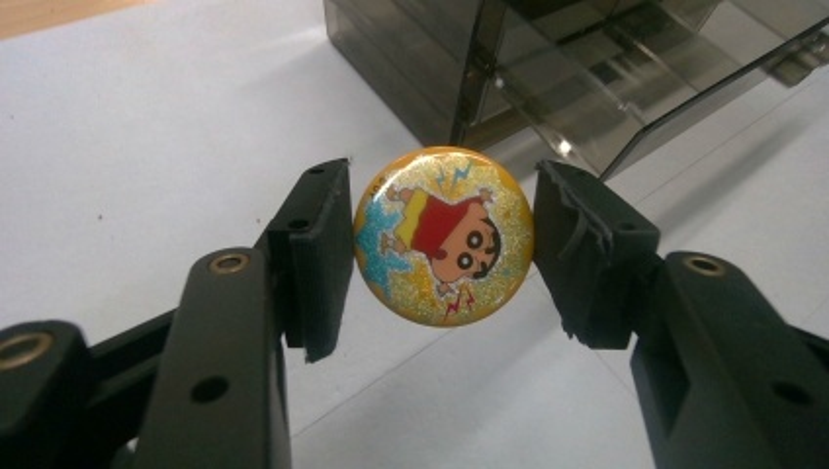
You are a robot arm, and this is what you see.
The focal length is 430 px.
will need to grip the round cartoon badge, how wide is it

around 1.6 inches

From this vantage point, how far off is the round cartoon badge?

around 3.7 inches

